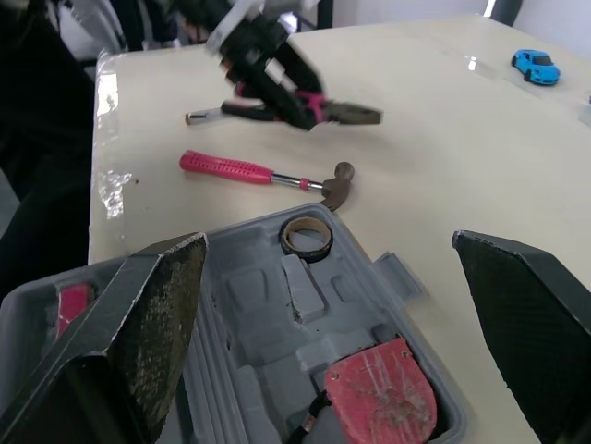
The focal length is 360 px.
Operator: Estimate how far from the lens the surface at x=497, y=260 is.
Robot: 80 mm
Operator: Length of the straight line joining the surface at x=273, y=194 and the surface at x=497, y=260?
Robot: 291 mm
Operator: Between the surface at x=355, y=283 and the surface at x=329, y=295, what's the distance?
Robot: 23 mm
